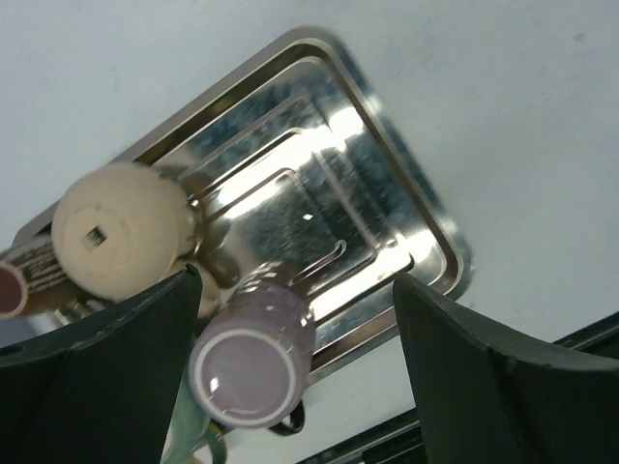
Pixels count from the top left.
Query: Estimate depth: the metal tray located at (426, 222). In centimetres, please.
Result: 32.1 centimeters.
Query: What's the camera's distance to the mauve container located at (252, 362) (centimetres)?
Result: 25.7 centimeters.
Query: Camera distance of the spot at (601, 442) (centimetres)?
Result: 4.8 centimeters.
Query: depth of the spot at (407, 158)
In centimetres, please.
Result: 31.4 centimeters.
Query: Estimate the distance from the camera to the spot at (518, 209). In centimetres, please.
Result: 31.7 centimeters.
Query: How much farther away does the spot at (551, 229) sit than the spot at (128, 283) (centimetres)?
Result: 5.4 centimeters.
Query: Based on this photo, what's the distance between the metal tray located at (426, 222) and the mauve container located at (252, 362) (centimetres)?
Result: 17.9 centimeters.
